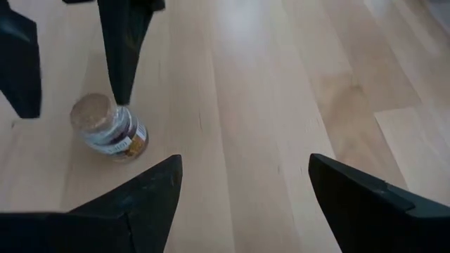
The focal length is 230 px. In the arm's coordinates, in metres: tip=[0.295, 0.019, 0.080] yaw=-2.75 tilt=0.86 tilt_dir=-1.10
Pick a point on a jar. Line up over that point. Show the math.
Jar: pixel (109, 130)
Where the gripper would land: (246, 199)
Error right in the image ~ -0.095 m
Error up in the image ~ 0.038 m
Image right, in the arm's axes = (cos(yaw), sin(yaw)) = (cos(-2.75), sin(-2.75)) = (-0.924, -0.382)
Image up, in the arm's axes = (-sin(yaw), cos(yaw)) = (0.382, -0.924)
Move = error right * image right + error up * image up = -0.095 * (-0.924, -0.382) + 0.038 * (0.382, -0.924) = (0.102, 0.001) m
Goal = tip + move = (0.295, 0.019) + (0.102, 0.001) = (0.397, 0.020) m
Length of the move = sqrt(0.102**2 + 0.001**2) = 0.102 m
Lined up before the move (within 0.02 m)? 0.102 >= 0.02, so no
